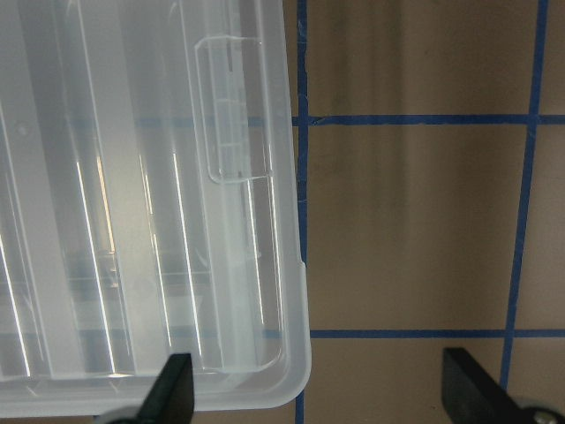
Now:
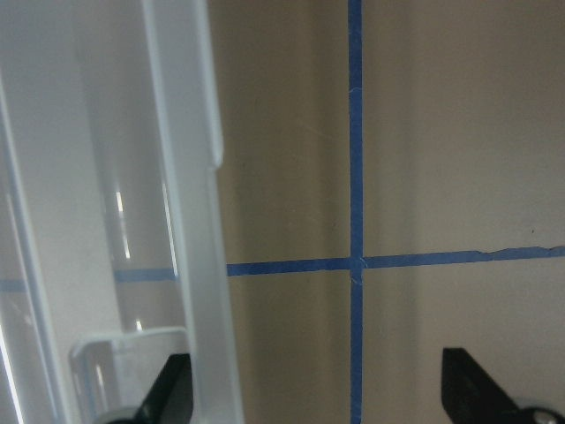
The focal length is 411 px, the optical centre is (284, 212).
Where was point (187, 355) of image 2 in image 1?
on the gripper
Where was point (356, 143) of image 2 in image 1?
[542, 20]
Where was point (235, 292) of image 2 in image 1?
[435, 138]
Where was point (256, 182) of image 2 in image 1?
[462, 49]
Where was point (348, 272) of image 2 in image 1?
[526, 126]
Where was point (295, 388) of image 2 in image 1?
[472, 222]
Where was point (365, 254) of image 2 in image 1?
[540, 113]
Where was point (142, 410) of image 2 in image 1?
on the gripper
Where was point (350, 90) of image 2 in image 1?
out of view
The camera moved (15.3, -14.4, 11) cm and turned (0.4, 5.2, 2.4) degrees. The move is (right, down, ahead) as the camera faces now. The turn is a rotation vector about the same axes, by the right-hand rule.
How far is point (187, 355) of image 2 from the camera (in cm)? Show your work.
In image 1: it moves with the camera, so can't triangulate
Estimated depth: about 14.3 cm
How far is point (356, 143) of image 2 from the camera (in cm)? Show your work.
In image 1: (542, 20)
Lens distortion: small
Corrected for the turn = (542, 20) rotated by (-0.4, -5.2, -2.4) degrees = (484, 24)
Parallax in x = 484 - 356 = 128 px
Pixels from centre = 484 - 284 = 200 px
Depth = (focal length * move right - pixels from centre * move ahead) / parallax = (411 * 15.3 - 200 * 11) / 128 = (6288.3 - 2200) / 128 = 4088.3 / 128 = 31.9 cm
